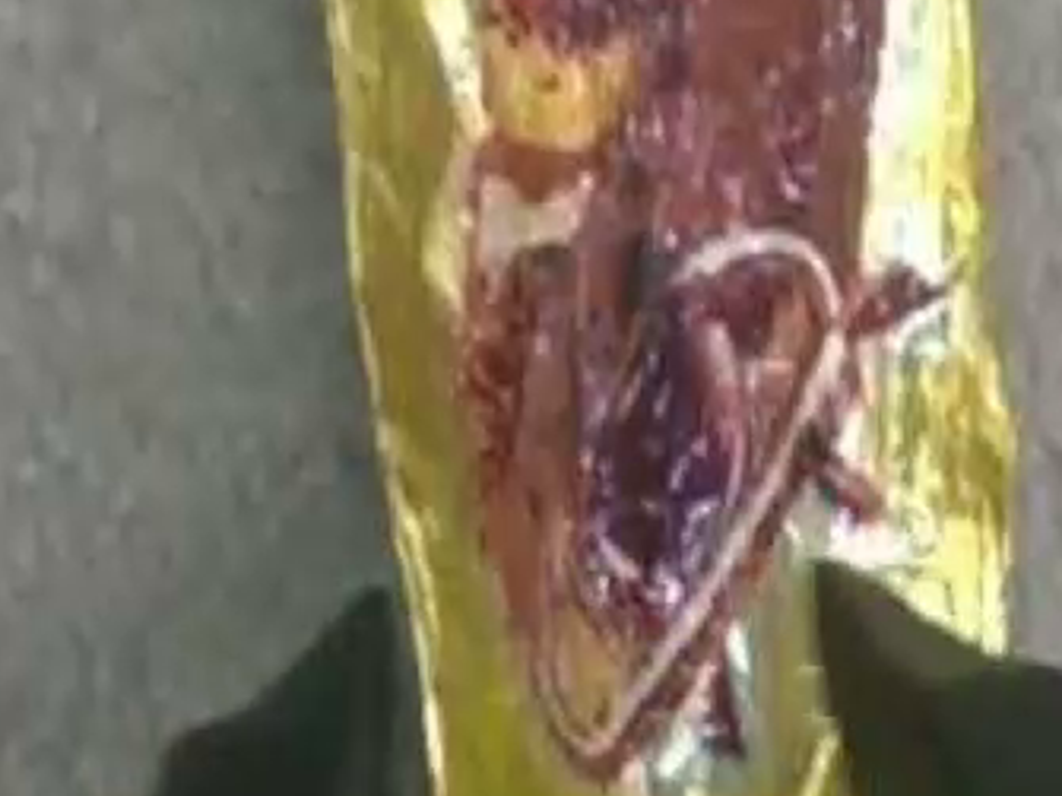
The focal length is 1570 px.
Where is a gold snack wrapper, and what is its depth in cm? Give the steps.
Pixel: (673, 353)
Edges: (393, 541), (1009, 494)
Apparent size = sqrt((1009 - 393)**2 + (541 - 494)**2) = 618 px
Real size ~ 6.1 cm
Depth = focal length * real size / apparent size = 1570 * 6.1 / 618 = 15.5 cm
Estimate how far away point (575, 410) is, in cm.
14.6
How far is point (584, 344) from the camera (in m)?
0.147
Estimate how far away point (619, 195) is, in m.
0.149
